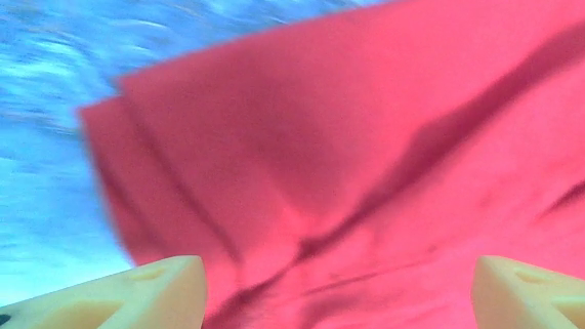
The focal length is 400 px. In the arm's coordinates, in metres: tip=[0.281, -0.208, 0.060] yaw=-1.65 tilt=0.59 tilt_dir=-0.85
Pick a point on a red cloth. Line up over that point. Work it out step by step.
Red cloth: pixel (340, 158)
Where the gripper would land: (284, 232)
Gap right in the image ≈ 0.019 m
Gap up in the image ≈ 0.024 m
Image right, in the arm's axes = (cos(yaw), sin(yaw)) = (cos(-1.65), sin(-1.65)) = (-0.079, -0.997)
Image up, in the arm's axes = (-sin(yaw), cos(yaw)) = (0.997, -0.079)
Move = gap right × image right + gap up × image up = 0.019 × (-0.079, -0.997) + 0.024 × (0.997, -0.079) = (0.022, -0.021) m
Goal = tip + move = (0.281, -0.208) + (0.022, -0.021) = (0.303, -0.229) m
Length of the move = √(0.022² + (-0.021)²) = 0.030 m
Lined up to begin with (within 0.02 m)? 0.030 ≥ 0.02, so no
